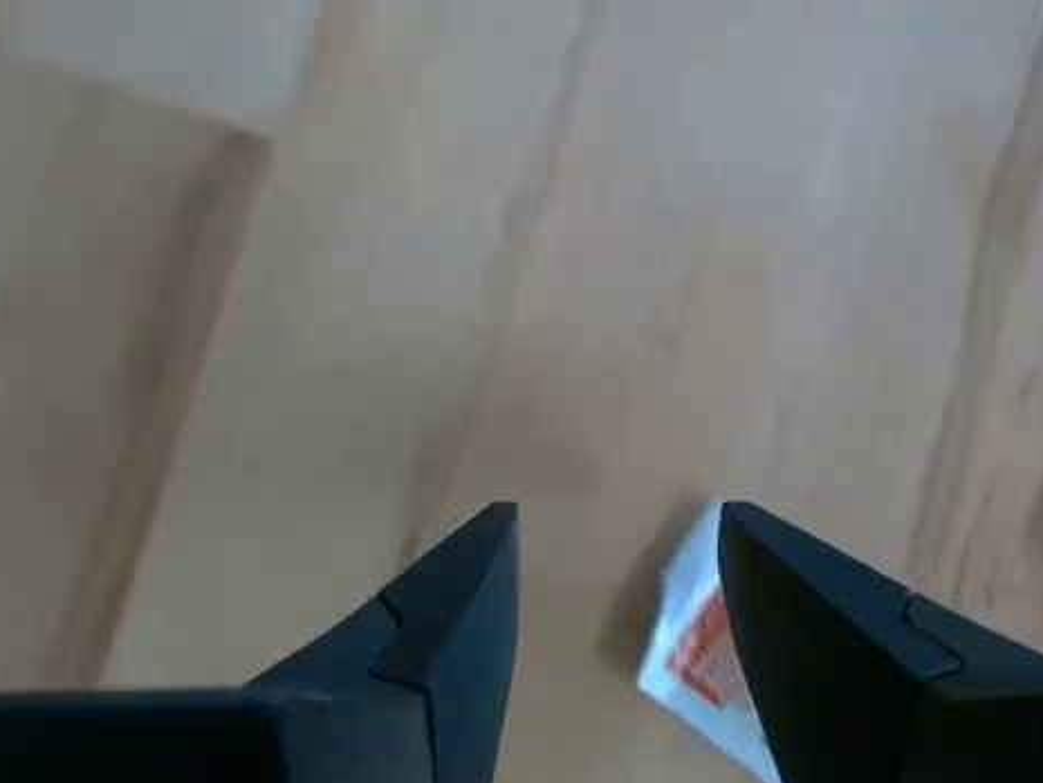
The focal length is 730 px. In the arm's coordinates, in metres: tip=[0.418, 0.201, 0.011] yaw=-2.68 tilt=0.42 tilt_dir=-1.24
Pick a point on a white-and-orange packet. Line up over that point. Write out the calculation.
White-and-orange packet: pixel (694, 653)
Where the gripper would land: (616, 516)
Gap right in the picture ≈ 0.013 m
Gap up in the picture ≈ -0.025 m
Picture right, in the arm's axes = (cos(yaw), sin(yaw)) = (cos(-2.68), sin(-2.68)) = (-0.895, -0.445)
Picture up, in the arm's axes = (-sin(yaw), cos(yaw)) = (0.445, -0.895)
Move = gap right × picture right + gap up × picture up = 0.013 × (-0.895, -0.445) + (-0.025) × (0.445, -0.895) = (-0.023, 0.017) m
Goal = tip + move = (0.418, 0.201) + (-0.023, 0.017) = (0.395, 0.218) m
Length of the move = √((-0.023)² + 0.017²) = 0.029 m
Lined up already (within 0.02 m)? 0.029 ≥ 0.02, so no
